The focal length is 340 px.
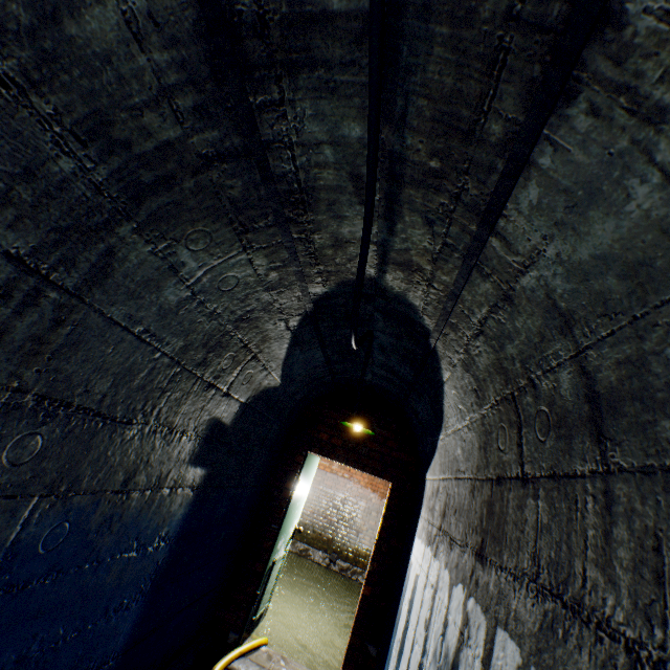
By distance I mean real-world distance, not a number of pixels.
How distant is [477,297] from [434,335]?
580 millimetres

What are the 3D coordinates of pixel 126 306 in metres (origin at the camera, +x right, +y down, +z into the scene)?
(-0.83, -0.11, 1.34)

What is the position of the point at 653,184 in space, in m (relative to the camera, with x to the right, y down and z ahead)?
(0.63, -0.30, 0.67)

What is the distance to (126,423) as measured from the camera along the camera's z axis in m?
1.56

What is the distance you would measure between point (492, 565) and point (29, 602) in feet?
6.11

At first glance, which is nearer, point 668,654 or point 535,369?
point 668,654

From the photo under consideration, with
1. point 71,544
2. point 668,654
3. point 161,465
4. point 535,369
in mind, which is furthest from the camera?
point 161,465

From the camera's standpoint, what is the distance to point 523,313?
3.96ft

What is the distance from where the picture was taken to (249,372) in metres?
2.55

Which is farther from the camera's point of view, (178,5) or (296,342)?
(296,342)

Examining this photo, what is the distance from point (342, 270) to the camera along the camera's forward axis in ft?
6.31

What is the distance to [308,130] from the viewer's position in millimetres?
1155

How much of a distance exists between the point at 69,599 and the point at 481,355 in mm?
2230

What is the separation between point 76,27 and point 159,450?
5.82ft

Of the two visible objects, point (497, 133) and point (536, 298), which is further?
point (536, 298)

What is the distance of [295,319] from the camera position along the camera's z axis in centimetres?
240

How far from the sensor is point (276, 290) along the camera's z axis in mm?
2010

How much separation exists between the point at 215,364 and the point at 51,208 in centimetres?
125

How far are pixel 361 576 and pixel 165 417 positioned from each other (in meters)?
7.71

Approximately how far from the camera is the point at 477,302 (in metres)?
1.46

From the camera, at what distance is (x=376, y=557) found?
3625 mm

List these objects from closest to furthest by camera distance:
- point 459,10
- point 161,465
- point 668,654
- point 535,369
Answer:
point 668,654 < point 459,10 < point 535,369 < point 161,465

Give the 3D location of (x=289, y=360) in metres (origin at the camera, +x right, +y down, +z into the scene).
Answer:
(-0.40, 0.23, 2.95)
